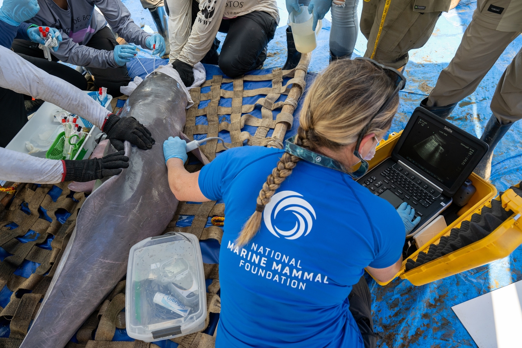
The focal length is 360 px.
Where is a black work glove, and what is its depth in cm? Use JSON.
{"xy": [95, 167], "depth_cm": 117.9}
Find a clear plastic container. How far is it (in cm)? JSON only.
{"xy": [165, 287], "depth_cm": 112.0}
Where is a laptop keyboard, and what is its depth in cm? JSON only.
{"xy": [403, 186], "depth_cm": 125.8}
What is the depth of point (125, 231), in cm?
114.7
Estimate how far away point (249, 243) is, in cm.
77.2
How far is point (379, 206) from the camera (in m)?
0.768
